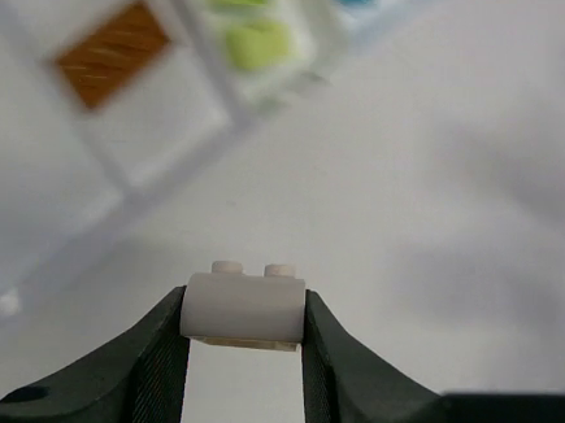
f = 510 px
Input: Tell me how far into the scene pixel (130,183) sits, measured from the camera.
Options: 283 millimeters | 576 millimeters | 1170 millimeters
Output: 283 millimeters
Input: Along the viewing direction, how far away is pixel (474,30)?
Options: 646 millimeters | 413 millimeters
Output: 413 millimeters
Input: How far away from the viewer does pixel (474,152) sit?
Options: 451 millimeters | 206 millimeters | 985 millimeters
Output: 451 millimeters
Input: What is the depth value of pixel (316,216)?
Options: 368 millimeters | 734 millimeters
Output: 368 millimeters
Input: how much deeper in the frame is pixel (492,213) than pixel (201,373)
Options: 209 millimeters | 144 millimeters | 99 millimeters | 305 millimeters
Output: 144 millimeters
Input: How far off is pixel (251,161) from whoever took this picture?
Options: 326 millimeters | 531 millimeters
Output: 326 millimeters
